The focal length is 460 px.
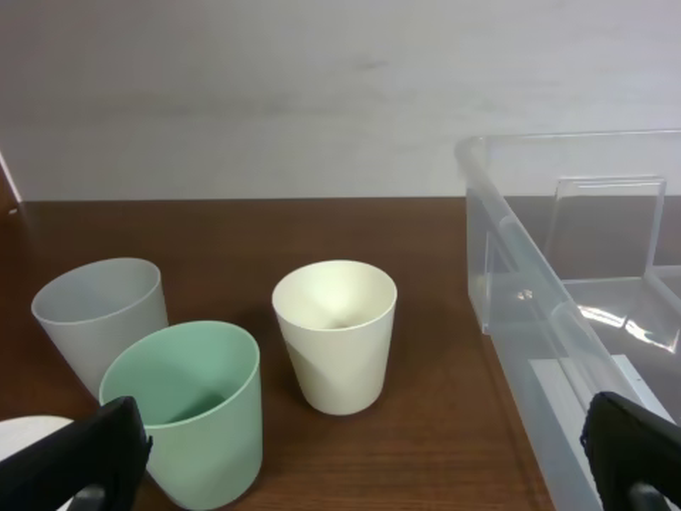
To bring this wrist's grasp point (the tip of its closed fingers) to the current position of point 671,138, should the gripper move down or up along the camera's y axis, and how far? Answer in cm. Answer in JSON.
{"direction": "up", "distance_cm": 13.2}

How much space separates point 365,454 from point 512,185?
252mm

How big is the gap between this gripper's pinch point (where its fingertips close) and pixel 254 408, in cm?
16.2

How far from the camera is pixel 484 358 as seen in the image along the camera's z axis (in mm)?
350

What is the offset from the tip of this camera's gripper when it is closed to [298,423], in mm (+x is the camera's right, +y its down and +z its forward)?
(-33, 79, 217)

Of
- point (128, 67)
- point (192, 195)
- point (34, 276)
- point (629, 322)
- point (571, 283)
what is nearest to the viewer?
point (629, 322)

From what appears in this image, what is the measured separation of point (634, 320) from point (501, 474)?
19.7cm

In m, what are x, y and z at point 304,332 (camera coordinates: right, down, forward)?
(-0.020, 0.045, 0.268)

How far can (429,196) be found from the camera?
62.6 cm

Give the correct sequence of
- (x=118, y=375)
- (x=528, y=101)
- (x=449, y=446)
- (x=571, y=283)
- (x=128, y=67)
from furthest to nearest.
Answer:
(x=128, y=67) → (x=528, y=101) → (x=571, y=283) → (x=449, y=446) → (x=118, y=375)

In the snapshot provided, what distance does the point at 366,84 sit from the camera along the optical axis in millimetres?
564

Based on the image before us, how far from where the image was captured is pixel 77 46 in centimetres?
58.9

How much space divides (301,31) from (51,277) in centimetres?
39.0

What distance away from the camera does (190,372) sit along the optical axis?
285 millimetres

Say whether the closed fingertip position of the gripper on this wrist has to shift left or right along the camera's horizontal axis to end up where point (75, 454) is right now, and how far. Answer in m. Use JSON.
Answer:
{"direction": "left", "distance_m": 0.048}

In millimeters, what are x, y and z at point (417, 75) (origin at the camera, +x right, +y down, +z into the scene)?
(94, -217, 551)

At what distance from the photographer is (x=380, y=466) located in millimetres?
278

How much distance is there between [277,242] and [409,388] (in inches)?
10.65

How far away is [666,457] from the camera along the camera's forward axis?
0.222ft

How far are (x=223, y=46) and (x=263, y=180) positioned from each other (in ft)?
0.570

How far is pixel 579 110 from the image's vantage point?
1.787 feet

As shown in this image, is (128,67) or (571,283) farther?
(128,67)

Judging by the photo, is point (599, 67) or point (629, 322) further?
point (599, 67)

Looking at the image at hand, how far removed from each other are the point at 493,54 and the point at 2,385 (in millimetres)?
575

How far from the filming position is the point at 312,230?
56.1 cm

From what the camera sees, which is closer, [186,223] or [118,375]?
[118,375]

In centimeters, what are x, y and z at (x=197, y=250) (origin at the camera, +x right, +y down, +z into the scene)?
(-16.2, -0.6, 53.7)
